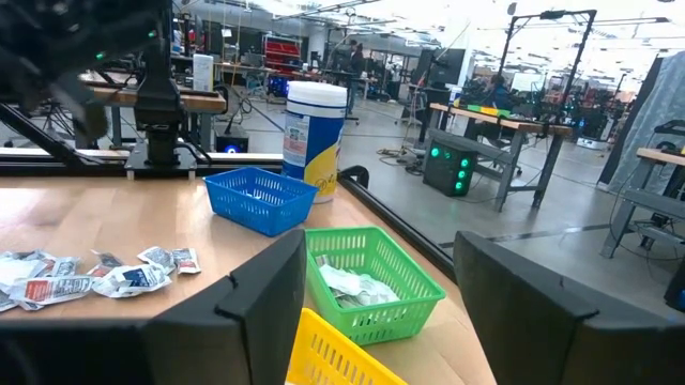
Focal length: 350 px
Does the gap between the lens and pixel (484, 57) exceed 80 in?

Yes.

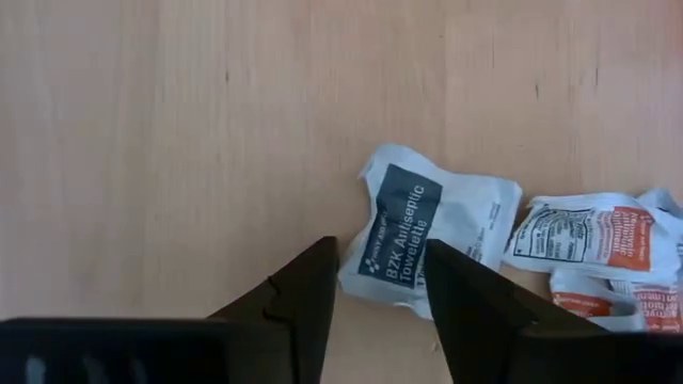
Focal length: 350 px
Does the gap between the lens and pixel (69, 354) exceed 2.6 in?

No.

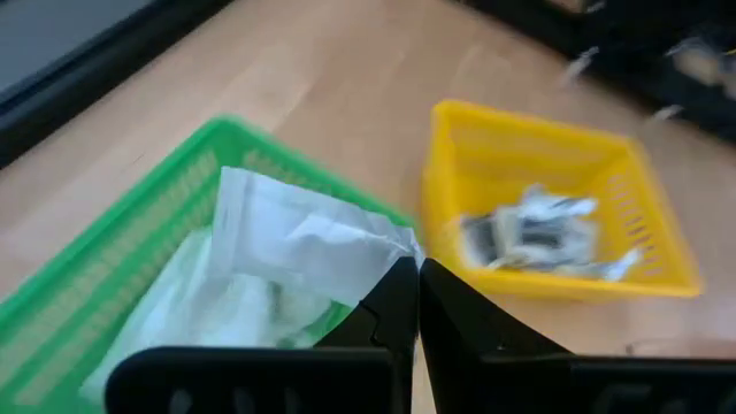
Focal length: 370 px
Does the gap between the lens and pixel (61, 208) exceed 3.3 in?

Yes.

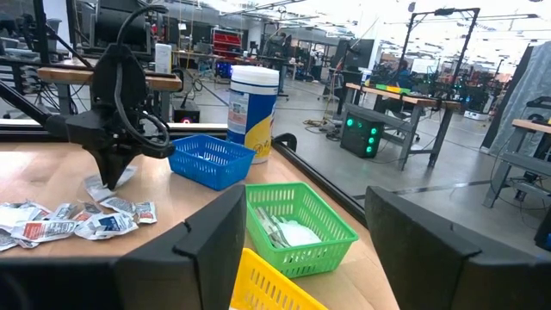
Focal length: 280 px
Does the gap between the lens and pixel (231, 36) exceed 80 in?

Yes.

